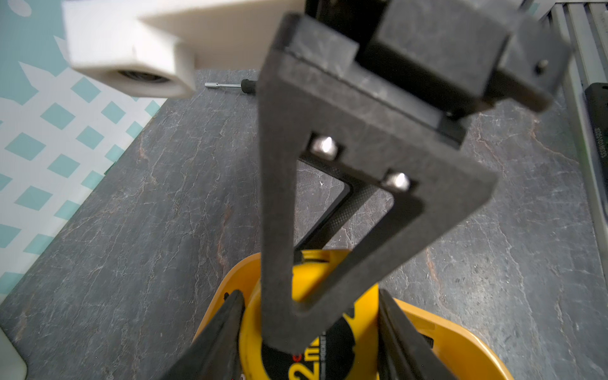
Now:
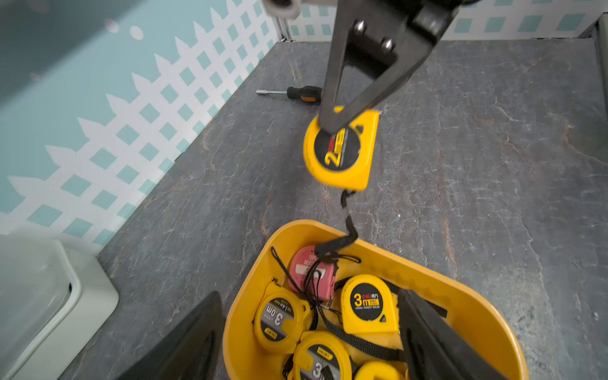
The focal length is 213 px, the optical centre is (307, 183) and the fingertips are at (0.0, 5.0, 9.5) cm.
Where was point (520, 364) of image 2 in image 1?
out of view
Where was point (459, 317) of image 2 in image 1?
[446, 348]
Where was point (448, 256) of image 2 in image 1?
[429, 272]
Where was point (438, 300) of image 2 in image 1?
[423, 330]
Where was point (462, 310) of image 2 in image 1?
[449, 343]
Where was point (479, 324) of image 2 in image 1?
[467, 356]
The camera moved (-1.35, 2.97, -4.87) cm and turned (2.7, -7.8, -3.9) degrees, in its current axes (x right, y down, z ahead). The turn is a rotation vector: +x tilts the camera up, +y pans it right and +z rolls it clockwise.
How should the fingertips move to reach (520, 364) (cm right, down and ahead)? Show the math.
Match in image 1: out of view, so can't triangulate
Depth ≈ 15.3 cm
Right of the camera ≈ 15.4 cm
Down from the camera ≈ 12.2 cm
From the fingertips = (right, down, depth) - fingertips = (15.4, 12.2, 15.3) - (0.0, 5.0, 9.5) = (15.4, 7.2, 5.8) cm
Would closing now pinch that exact spot? no
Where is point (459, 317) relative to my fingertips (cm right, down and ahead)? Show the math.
Match in image 1: (446, 348)
Lens distortion: small
With the camera's turn undone = (446, 348) rotated by (-2.7, 7.8, 3.9) degrees = (485, 396)
Parallax in y = 396 - 317 = 79 px
Pixels from centre = 396 - 183 = 213 px
Depth = (focal length × move down - pixels from centre × move ahead) / parallax = (213 × 2.97 - 213 × (-4.87)) / 79 = (632.61 - (-1037.31)) / 79 = 1669.92 / 79 = 21.1 cm
Right of the camera ≈ 15.1 cm
Down from the camera ≈ 12.5 cm
From the fingertips = (right, down, depth) - fingertips = (15.1, 12.5, 21.1) - (0.0, 5.0, 9.5) = (15.1, 7.5, 11.6) cm
Would closing now pinch that exact spot? no
